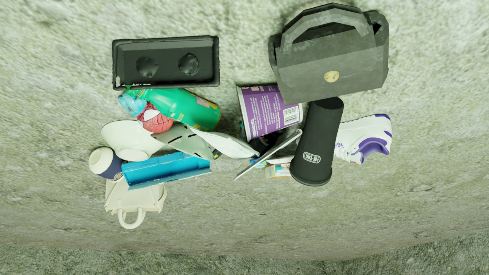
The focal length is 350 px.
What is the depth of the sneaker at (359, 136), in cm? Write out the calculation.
Edge pixels: (335, 139), (391, 139)
Actual size across the line of sight ≈ 14.4 cm
Apparent size = 391 − 335 = 56 px
Depth = focal length × actual size ÷ apparent size = 350 × 14.4 ÷ 56 = 90.0 cm
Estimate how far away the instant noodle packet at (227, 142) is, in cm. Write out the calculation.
Edge pixels: (187, 125), (250, 157)
Actual size across the line of sight ≈ 16.0 cm
Apparent size = √((250 − 187)² + (157 − 125)²) = 71 px
Depth = focal length × actual size ÷ apparent size = 350 × 16.0 ÷ 71 = 78.9 cm
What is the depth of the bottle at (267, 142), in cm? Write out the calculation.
Edge pixels: (258, 151), (286, 127)
Actual size across the line of sight ≈ 9.7 cm
Apparent size = √((286 − 258)² + (151 − 127)²) = 37 px
Depth = focal length × actual size ÷ apparent size = 350 × 9.7 ÷ 37 = 91.8 cm
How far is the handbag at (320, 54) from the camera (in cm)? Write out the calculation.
Edge pixels: (268, 53), (388, 53)
Actual size across the line of sight ≈ 20.1 cm
Apparent size = 388 − 268 = 120 px
Depth = focal length × actual size ÷ apparent size = 350 × 20.1 ÷ 120 = 58.6 cm
